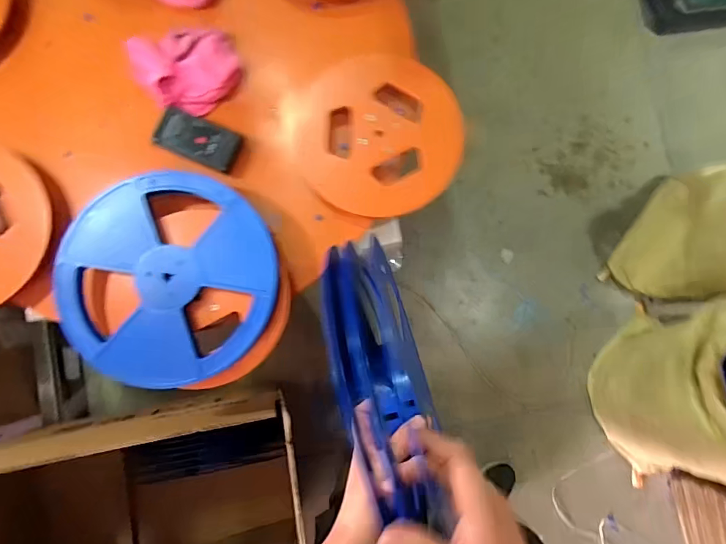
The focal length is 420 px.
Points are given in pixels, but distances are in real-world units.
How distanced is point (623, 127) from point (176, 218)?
1153mm

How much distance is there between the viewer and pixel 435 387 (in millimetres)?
1168

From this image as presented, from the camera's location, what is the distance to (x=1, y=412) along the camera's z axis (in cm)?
105.0

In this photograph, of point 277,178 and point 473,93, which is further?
point 473,93

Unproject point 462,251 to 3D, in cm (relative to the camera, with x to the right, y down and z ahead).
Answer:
(27.9, -5.7, 116.1)

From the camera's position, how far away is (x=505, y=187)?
1158 millimetres

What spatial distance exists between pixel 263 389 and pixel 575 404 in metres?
0.823

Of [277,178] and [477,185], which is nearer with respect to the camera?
[277,178]

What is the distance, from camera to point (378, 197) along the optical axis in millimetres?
703

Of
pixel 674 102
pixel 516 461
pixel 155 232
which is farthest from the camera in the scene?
pixel 674 102

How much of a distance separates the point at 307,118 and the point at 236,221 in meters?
0.210

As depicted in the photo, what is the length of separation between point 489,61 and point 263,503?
152.8cm

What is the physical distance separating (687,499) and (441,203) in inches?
38.99

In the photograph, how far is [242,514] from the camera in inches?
54.05

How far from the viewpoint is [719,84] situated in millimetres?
1284

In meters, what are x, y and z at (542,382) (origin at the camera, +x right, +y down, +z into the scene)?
(0.500, 0.305, 1.138)

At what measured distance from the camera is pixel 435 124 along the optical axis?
669 mm

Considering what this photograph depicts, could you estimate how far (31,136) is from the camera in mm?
707

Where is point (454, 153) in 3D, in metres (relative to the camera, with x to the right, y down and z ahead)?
(0.149, -0.192, 0.674)

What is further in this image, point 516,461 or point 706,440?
point 516,461

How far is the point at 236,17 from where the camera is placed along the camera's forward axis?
75.4 centimetres

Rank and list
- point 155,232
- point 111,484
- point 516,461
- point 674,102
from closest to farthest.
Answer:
1. point 155,232
2. point 111,484
3. point 516,461
4. point 674,102

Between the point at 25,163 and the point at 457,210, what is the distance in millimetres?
896
